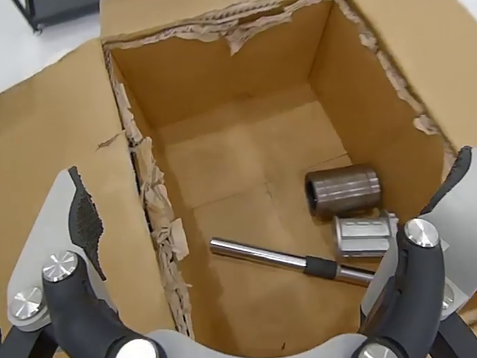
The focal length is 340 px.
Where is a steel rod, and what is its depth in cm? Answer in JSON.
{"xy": [274, 256], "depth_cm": 35.1}
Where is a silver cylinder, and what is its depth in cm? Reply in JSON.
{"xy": [364, 233], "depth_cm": 33.5}
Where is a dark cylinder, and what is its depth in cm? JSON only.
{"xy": [343, 191], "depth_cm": 34.9}
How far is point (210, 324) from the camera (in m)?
0.324
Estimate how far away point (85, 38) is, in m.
1.345
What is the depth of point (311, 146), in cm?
41.7
